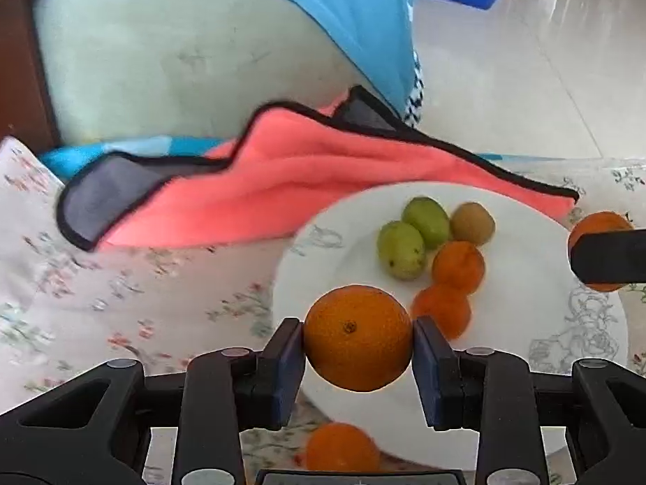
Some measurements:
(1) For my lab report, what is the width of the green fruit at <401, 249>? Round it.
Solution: ~3 cm
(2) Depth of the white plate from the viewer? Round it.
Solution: ~29 cm
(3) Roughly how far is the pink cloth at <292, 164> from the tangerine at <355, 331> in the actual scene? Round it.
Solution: ~21 cm
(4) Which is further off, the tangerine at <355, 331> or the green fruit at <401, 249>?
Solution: The green fruit
